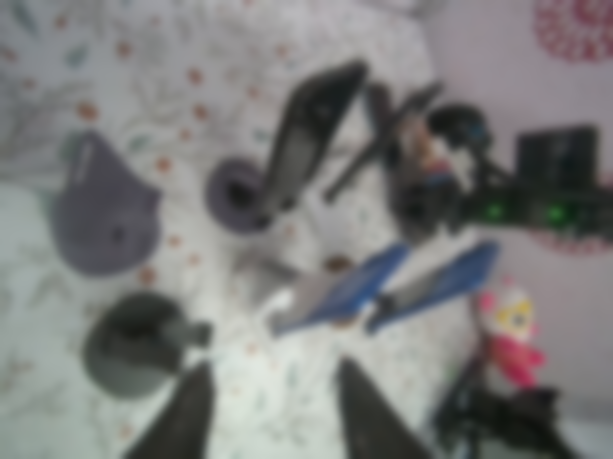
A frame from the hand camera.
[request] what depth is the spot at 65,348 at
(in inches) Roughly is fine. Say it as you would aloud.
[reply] seven inches
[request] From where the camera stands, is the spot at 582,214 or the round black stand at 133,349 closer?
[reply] the round black stand at 133,349
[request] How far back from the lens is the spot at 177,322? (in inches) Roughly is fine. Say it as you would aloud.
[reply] nine inches
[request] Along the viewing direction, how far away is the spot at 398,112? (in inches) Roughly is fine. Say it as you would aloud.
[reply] nine inches
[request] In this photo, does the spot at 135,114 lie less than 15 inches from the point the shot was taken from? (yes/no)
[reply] yes
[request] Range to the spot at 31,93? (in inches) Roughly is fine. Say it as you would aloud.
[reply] seven inches
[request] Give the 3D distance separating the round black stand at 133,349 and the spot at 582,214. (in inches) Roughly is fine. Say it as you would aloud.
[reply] nineteen inches
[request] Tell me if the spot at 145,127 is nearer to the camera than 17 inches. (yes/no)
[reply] yes
